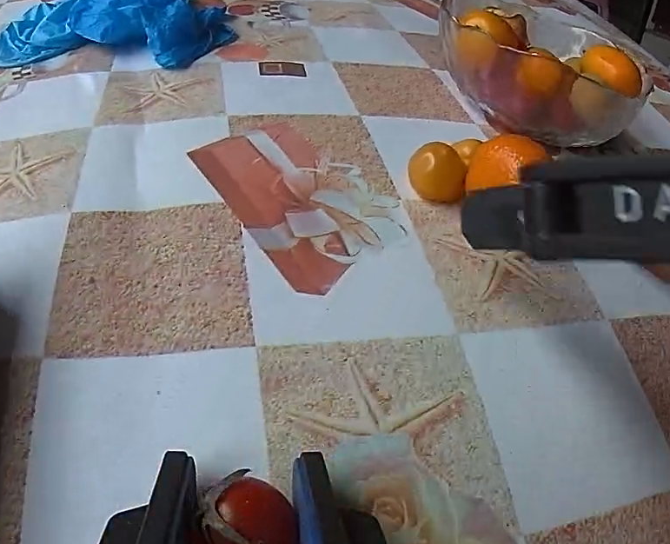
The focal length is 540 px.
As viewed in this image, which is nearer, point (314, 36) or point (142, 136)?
point (142, 136)

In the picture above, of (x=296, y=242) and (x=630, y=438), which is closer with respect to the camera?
(x=630, y=438)

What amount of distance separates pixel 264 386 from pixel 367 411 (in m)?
0.028

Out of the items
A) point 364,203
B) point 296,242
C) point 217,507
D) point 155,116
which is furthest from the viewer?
point 155,116

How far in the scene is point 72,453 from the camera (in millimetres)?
117

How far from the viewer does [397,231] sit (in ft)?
0.635

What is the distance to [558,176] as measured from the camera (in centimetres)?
9.7

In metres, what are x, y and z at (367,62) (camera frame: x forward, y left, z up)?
(0.303, -0.022, 0.125)

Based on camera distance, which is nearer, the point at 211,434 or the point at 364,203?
the point at 211,434

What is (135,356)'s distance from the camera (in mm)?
141

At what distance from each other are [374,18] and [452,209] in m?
0.228

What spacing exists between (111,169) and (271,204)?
0.069 metres

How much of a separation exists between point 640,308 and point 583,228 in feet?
0.388

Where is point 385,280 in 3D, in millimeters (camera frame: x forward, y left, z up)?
(175, -17, -3)

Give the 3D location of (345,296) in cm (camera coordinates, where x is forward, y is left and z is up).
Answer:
(16.8, -0.3, -0.8)

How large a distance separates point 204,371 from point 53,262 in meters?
0.069

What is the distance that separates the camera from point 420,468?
13.0 centimetres

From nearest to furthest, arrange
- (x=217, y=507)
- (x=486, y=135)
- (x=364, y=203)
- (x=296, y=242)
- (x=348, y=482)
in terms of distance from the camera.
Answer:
(x=217, y=507), (x=348, y=482), (x=296, y=242), (x=364, y=203), (x=486, y=135)

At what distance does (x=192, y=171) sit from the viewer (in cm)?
20.4

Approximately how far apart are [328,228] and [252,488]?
0.351 ft

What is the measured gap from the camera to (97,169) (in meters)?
0.199

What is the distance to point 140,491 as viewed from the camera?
114 millimetres

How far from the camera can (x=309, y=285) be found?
0.169 m
